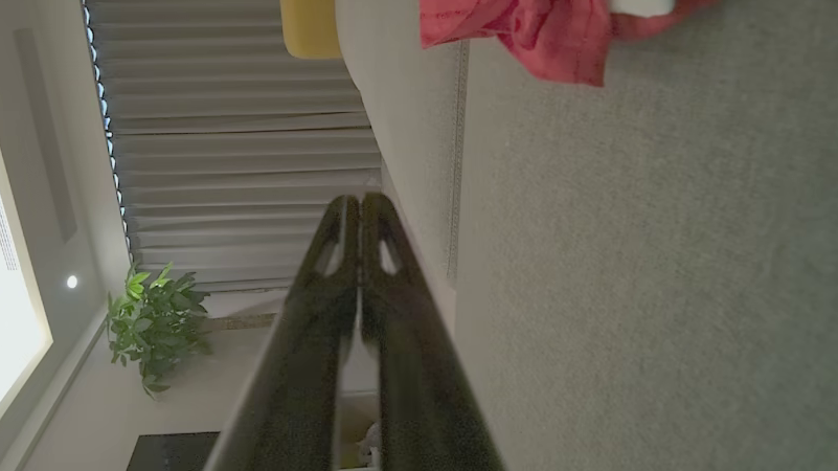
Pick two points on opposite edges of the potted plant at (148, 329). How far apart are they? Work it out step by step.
Real span ≈ 73.8 cm
Endpoints: (112, 361), (195, 290)
Span in the image = sqrt((195 - 112)^2 + (361 - 290)^2) = 109 px
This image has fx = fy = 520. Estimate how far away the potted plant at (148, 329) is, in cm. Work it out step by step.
Depth = focal length * real span / span in the image = 520 * 73.8 / 109 = 352.1 cm
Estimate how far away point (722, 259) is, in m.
0.14
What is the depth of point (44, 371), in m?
3.32
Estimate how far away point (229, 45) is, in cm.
362.0
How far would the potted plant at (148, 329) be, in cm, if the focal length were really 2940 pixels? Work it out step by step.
Depth = focal length * real span / span in the image = 2940 * 73.8 / 109 = 1990.6 cm
